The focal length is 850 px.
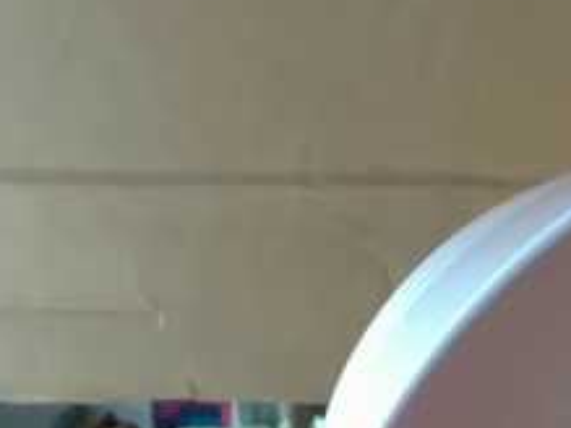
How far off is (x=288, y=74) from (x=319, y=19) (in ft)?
0.093

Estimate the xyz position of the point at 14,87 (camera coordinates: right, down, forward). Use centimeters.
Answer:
(-12.2, -5.6, 39.5)

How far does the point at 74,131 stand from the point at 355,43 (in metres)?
0.137

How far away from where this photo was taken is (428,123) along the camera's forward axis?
397 mm

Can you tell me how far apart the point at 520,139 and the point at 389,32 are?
0.081 meters

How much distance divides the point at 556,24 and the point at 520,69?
0.024m

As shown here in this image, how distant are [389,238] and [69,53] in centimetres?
17.4

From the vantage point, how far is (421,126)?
0.397 m

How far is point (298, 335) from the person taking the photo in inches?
17.94

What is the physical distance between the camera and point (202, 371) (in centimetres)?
46.9

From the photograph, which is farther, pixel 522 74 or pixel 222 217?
pixel 222 217

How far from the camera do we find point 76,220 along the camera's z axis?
42.8cm

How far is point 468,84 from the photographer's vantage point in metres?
0.386

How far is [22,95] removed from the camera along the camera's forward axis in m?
0.397

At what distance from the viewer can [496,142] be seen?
400 mm

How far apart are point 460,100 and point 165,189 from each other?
0.479ft

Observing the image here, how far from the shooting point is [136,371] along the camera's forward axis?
18.60 inches

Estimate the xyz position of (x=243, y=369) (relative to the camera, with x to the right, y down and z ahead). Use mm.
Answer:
(-23, 87, 466)

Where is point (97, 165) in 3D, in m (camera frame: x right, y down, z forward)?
(-0.089, -0.022, 0.414)
